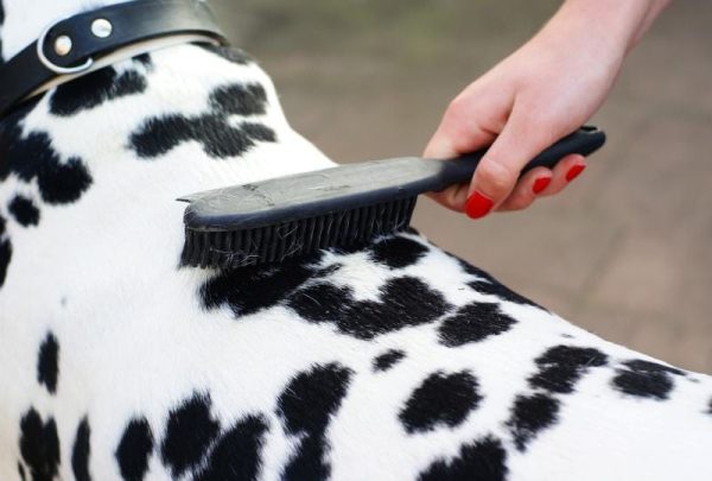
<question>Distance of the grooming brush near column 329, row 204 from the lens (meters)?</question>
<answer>0.805 meters</answer>
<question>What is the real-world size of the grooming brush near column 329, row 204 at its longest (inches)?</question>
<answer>8.5 inches</answer>
